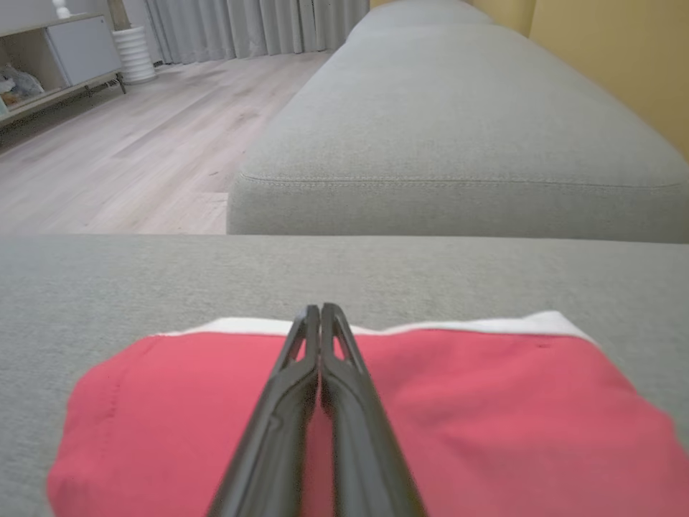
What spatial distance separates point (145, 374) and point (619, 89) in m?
0.795

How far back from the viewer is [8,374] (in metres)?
0.152

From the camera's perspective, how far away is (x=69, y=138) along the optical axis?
174.7 cm

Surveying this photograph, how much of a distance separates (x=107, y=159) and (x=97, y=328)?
162.1 centimetres

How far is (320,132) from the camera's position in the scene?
472 millimetres

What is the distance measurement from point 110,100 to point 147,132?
976 mm

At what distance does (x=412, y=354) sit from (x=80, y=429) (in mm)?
112

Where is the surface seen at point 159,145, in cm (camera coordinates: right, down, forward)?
(-81.6, -50.0, 154.1)

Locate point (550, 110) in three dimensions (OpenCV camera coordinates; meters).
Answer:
(0.257, -0.184, 0.474)

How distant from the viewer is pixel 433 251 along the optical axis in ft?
0.777

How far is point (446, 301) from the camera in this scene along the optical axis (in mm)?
187

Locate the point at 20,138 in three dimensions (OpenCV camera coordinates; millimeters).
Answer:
(-1815, -684, 1857)

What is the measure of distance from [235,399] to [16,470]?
9.4cm

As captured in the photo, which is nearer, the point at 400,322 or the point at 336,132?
the point at 400,322

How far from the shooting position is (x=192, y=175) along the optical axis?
1.265 meters

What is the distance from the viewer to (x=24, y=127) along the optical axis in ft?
6.620

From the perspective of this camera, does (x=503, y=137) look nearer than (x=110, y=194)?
Yes

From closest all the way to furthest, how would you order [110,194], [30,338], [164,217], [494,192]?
[30,338] → [494,192] → [164,217] → [110,194]

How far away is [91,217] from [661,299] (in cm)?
131.6

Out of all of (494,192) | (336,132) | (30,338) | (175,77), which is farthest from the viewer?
(175,77)

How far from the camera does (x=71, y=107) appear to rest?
2306 millimetres

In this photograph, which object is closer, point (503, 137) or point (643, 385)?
point (643, 385)

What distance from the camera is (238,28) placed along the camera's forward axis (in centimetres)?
310.2
